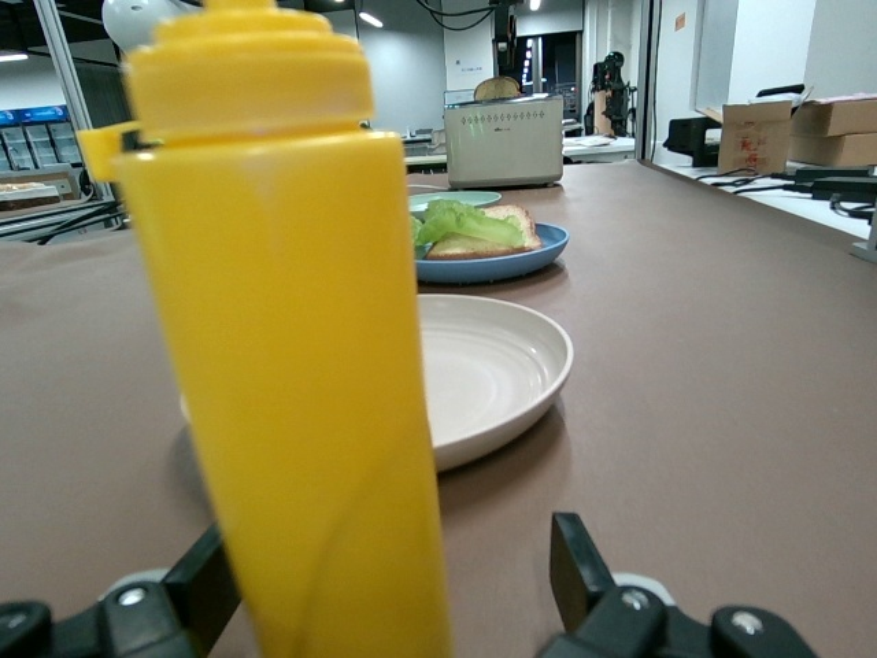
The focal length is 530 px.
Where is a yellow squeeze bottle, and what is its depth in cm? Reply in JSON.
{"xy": [269, 206], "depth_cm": 6.9}
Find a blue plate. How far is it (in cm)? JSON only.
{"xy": [476, 270], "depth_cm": 46.0}
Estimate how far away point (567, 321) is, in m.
0.379
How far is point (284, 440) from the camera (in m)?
0.081
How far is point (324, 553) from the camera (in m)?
0.090
